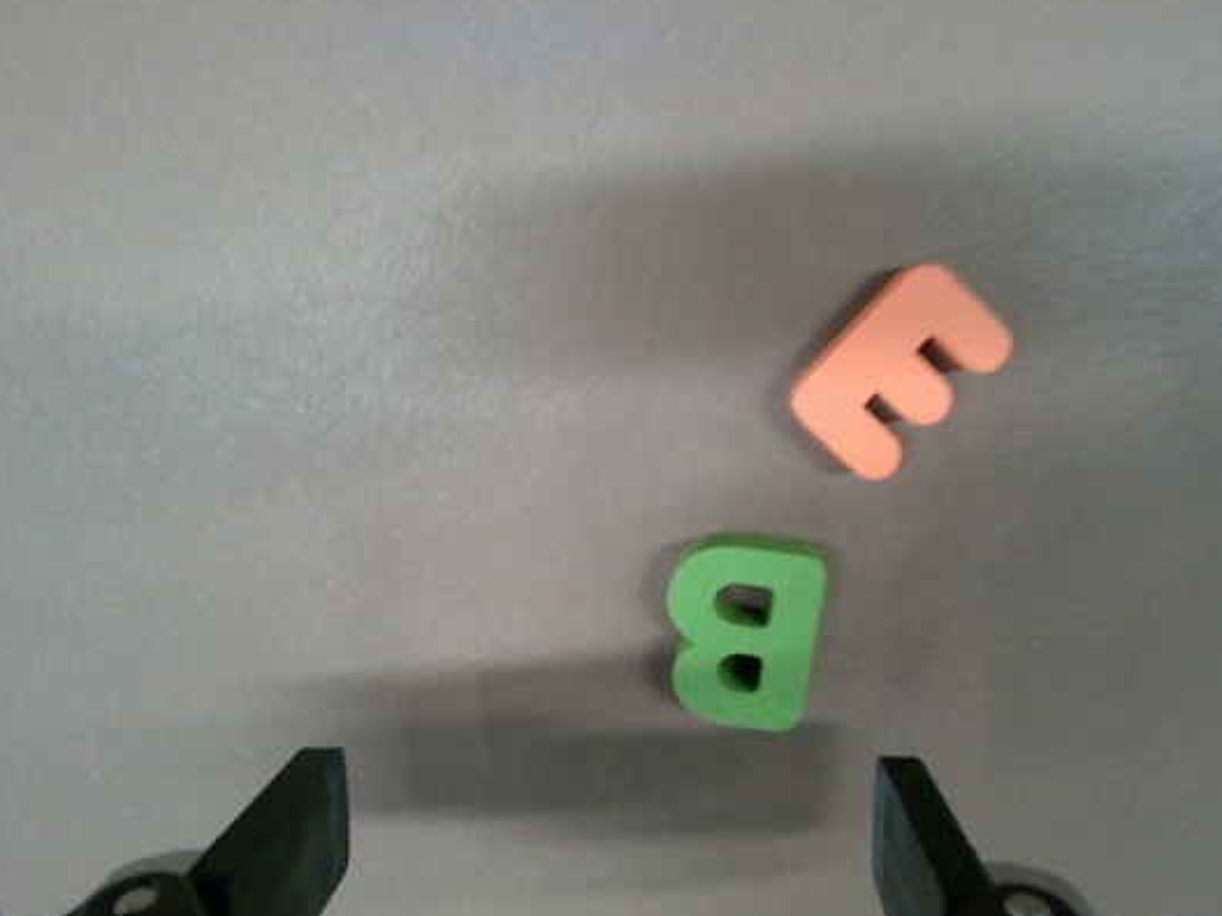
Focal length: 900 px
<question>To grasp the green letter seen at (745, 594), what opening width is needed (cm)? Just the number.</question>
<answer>2.4</answer>
